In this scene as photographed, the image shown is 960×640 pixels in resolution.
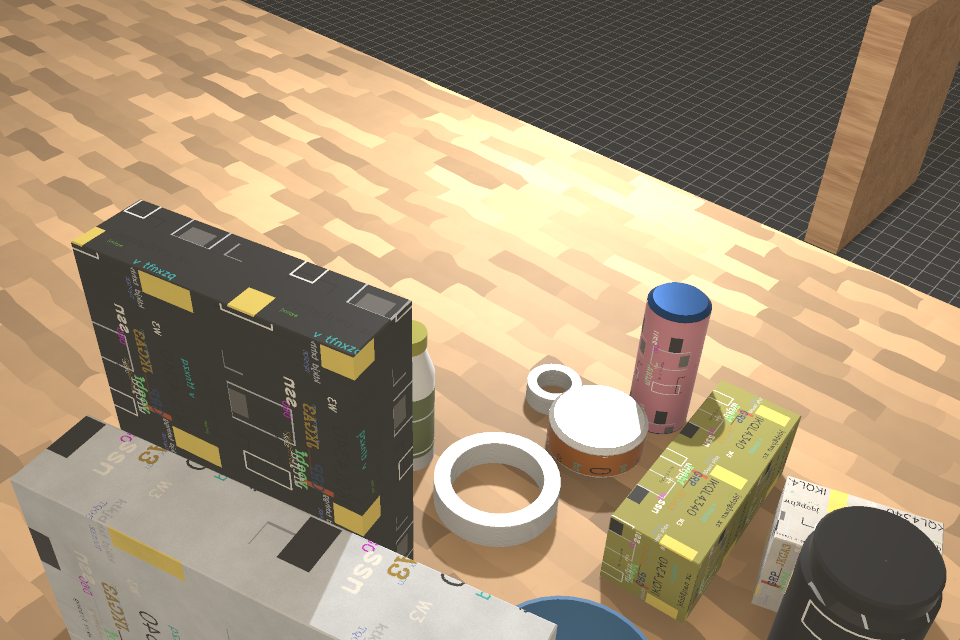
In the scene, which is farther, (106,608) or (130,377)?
(130,377)

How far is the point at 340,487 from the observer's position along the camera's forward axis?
0.568m

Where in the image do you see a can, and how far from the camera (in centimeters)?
[670, 354], 80.2 centimeters

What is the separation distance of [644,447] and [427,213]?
43.1 centimetres

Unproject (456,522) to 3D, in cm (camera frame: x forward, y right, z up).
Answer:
(75.8, -1.8, -15.8)

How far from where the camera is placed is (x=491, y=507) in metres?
0.791

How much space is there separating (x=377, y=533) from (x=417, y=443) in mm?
200

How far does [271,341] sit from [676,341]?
383mm

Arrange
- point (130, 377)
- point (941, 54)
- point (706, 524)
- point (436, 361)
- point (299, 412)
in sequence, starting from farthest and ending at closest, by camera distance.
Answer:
point (941, 54)
point (436, 361)
point (706, 524)
point (130, 377)
point (299, 412)

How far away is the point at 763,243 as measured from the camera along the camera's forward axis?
1.112 m

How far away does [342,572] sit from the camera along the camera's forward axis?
48.8cm

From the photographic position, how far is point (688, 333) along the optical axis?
2.585ft

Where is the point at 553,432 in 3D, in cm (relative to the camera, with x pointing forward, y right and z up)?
(82.0, 6.2, -9.5)

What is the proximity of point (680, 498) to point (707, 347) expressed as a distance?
0.279 metres

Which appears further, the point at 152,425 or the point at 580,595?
the point at 580,595

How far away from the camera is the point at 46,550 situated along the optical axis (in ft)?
1.836

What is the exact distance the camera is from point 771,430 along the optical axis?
2.540 feet

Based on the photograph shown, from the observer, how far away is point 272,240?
1.079m
